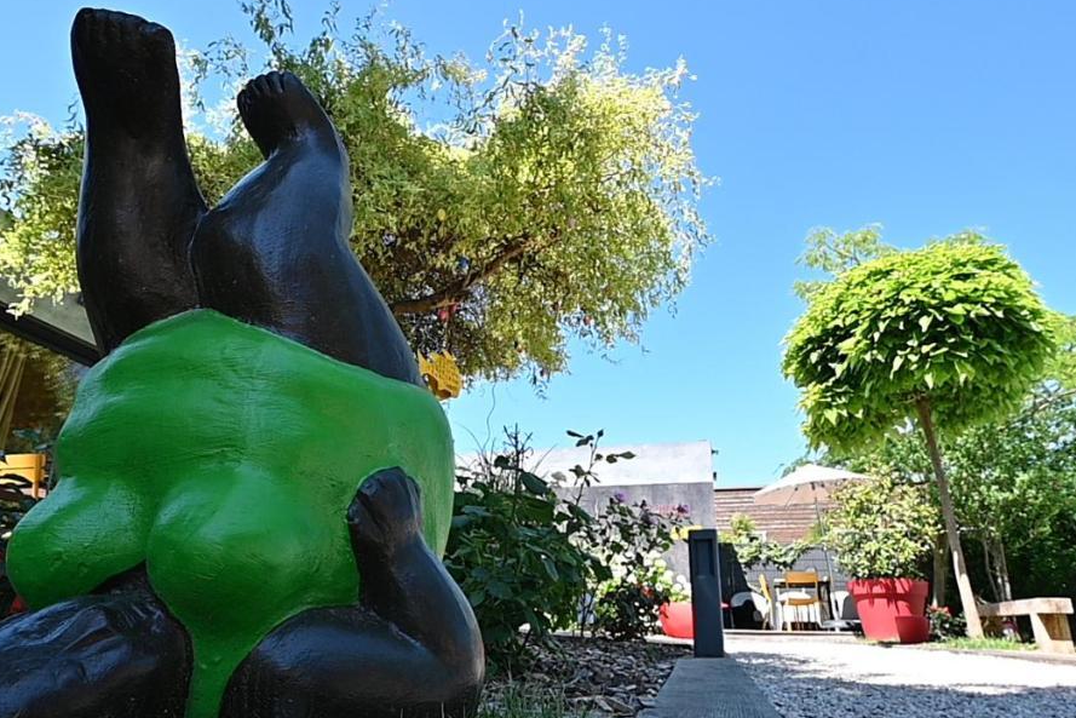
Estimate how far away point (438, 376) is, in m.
5.45
